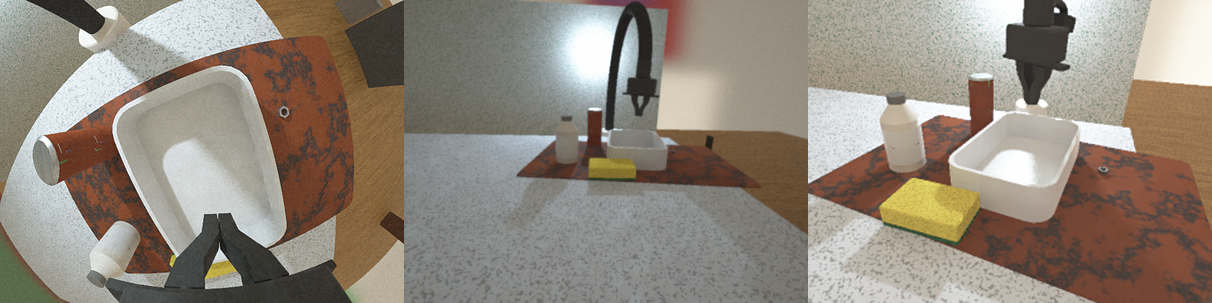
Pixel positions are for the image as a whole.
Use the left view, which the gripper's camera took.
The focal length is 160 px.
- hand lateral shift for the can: Left 14.4 centimetres.
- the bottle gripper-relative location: Left 14.8 centimetres, down 11.9 centimetres, forward 5.1 centimetres.
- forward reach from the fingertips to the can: 2.9 centimetres.
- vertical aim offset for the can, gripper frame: Up 4.7 centimetres.
